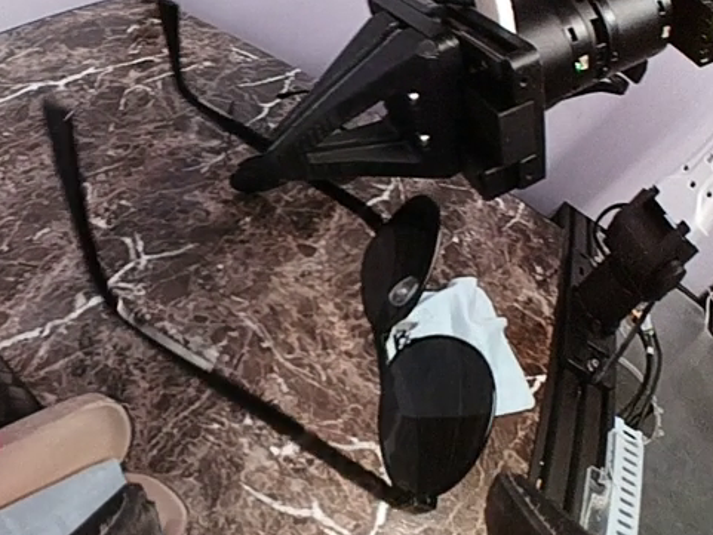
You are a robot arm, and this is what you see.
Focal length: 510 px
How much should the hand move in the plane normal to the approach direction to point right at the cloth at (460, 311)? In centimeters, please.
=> Move 11.7 cm right and 13.4 cm down.
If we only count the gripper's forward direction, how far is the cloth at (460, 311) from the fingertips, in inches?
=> 11.3 in more.
